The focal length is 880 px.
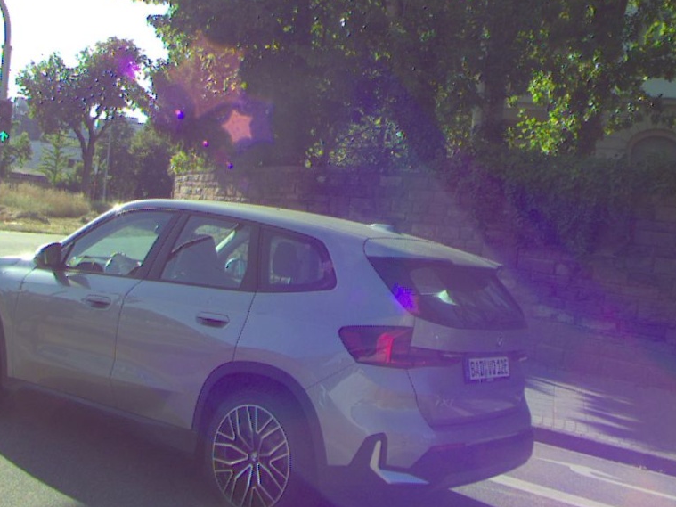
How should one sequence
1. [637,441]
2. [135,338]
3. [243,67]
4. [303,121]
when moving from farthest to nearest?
[303,121]
[243,67]
[637,441]
[135,338]

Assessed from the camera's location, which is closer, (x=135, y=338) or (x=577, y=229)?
(x=135, y=338)

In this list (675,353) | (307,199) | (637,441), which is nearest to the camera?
(637,441)

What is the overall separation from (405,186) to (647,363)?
4.44m

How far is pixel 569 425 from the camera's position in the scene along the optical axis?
826 centimetres

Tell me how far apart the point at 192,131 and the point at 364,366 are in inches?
543

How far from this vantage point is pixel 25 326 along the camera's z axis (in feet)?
18.5

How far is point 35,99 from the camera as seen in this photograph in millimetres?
54620

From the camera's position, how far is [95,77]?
54.0m

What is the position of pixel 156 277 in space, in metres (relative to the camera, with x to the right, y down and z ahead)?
(-1.10, 0.14, 5.22)

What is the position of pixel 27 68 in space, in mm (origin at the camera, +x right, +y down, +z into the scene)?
(-20045, -11501, 55157)

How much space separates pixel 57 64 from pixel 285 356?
5595cm

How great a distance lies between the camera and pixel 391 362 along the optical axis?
417cm

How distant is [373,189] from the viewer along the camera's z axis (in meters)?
14.1

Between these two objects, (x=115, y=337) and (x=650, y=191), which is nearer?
(x=115, y=337)

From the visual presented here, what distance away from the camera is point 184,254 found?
5.09 m

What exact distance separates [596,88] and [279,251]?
1302 centimetres

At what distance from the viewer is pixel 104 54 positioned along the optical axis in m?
54.6

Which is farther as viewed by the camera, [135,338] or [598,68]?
[598,68]

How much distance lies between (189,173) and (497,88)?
10677mm

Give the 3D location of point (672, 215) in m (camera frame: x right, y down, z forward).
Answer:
(3.92, -0.45, 10.63)

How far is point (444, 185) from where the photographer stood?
42.1 feet

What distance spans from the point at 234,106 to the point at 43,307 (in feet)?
41.0
